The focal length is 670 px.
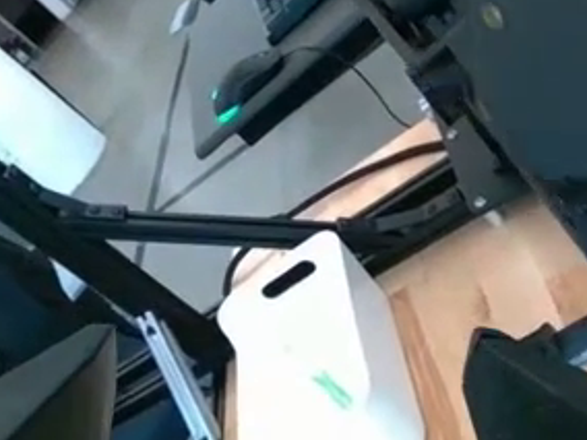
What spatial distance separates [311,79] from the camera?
89.8 centimetres

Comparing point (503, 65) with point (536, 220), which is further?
point (536, 220)

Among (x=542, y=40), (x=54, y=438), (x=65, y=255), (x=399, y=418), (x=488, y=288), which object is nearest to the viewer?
(x=54, y=438)

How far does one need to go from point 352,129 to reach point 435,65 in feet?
7.18

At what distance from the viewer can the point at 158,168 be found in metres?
3.49

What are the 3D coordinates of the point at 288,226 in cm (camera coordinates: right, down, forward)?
(-0.6, 0.6, 60.9)

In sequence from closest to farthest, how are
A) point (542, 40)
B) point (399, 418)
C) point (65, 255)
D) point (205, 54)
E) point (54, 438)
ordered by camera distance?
point (54, 438)
point (542, 40)
point (399, 418)
point (65, 255)
point (205, 54)

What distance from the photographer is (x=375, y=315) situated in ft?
1.77

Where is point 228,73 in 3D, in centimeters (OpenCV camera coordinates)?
(-9.5, -20.8, 95.6)

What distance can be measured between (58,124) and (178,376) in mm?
3613

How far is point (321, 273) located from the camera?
579mm

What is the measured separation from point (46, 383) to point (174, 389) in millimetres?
580

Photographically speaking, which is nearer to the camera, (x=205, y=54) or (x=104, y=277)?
(x=104, y=277)

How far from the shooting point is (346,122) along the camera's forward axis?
8.178 ft

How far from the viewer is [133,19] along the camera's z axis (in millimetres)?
5137

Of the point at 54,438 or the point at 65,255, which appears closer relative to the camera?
the point at 54,438

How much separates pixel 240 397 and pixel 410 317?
0.16 metres

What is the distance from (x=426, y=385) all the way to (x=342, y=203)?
0.881 ft

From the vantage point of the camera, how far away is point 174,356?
0.64 meters

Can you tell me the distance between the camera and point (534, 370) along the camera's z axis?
9.1 centimetres

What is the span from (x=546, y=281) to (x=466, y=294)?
0.06 meters

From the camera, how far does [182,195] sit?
3.10 metres

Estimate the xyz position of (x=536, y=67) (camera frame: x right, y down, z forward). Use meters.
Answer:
(0.073, -0.046, 0.212)
